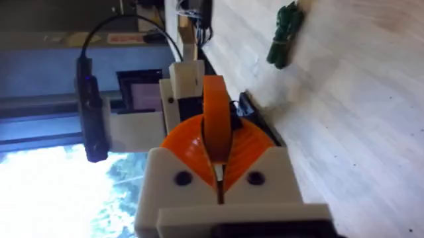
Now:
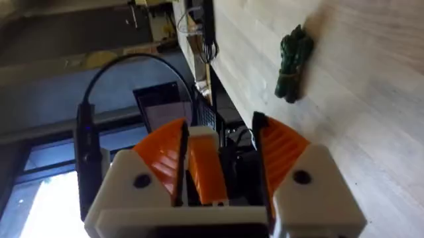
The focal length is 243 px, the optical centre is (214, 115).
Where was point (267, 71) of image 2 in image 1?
[260, 46]
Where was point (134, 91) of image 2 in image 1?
[118, 72]
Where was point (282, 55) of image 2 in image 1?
[278, 23]
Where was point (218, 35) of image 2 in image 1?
[214, 21]
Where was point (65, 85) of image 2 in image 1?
[41, 62]
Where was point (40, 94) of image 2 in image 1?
[11, 68]
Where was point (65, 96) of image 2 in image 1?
[40, 73]
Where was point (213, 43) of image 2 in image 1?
[208, 29]
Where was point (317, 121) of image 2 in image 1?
[300, 82]
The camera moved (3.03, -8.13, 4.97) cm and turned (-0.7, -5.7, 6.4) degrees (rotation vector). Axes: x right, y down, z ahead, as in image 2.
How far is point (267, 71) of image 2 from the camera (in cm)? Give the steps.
Match in image 1: (260, 46)
Lens distortion: small
Corrected for the turn = (260, 46) rotated by (0.7, 5.7, -6.4) degrees = (277, 35)
Parallax in y = 35 - 71 = -36 px
Pixels from centre = 35 - 115 = -80 px
Depth = (focal length * move down - pixels from centre * move ahead) / parallax = (243 * (-8.13) - (-80) * 4.97) / (-36) = (-1975.59 - (-397.6)) / (-36) = -1577.99 / (-36) = 43.8 cm
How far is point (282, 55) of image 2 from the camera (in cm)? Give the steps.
Match in image 1: (278, 23)
Lens distortion: small
Corrected for the turn = (278, 23) rotated by (0.7, 5.7, -6.4) degrees = (294, 9)
Parallax in y = 9 - 55 = -46 px
Pixels from centre = 9 - 115 = -106 px
Depth = (focal length * move down - pixels from centre * move ahead) / parallax = (243 * (-8.13) - (-106) * 4.97) / (-46) = (-1975.59 - (-526.82)) / (-46) = -1448.77 / (-46) = 31.5 cm
